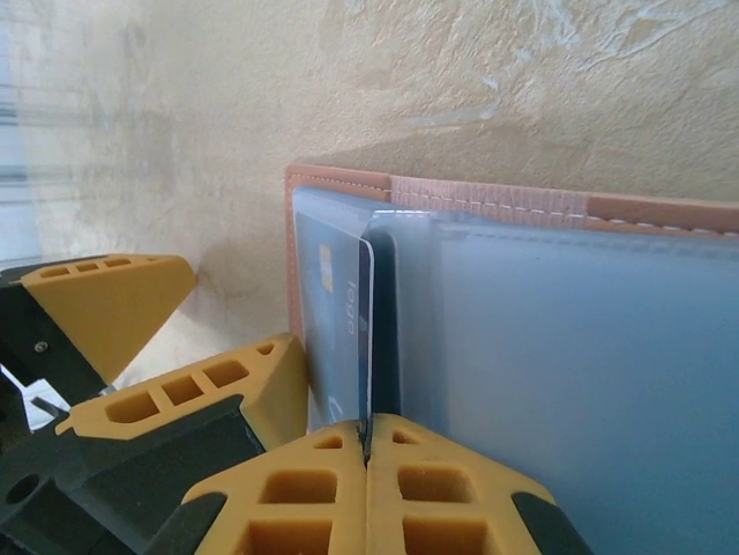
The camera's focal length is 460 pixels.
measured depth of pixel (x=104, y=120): 10.9 inches.
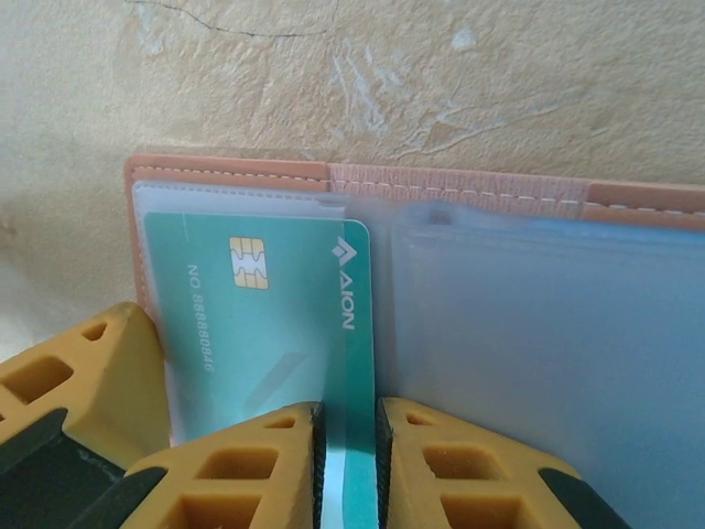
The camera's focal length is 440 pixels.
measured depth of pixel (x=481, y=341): 3.1 inches.
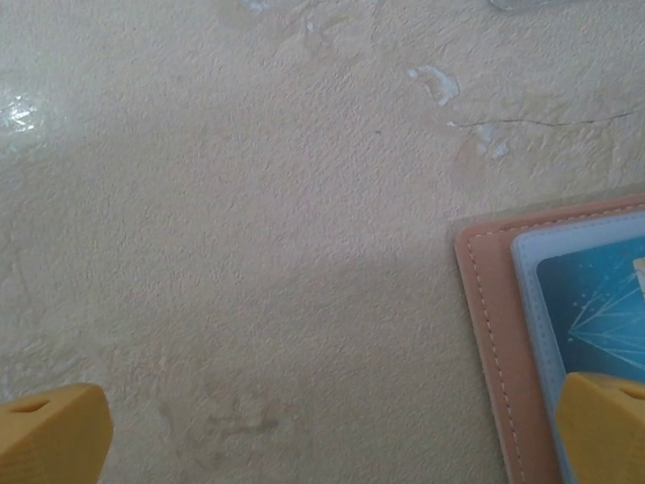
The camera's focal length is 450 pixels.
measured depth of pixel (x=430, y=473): 4.5 inches.
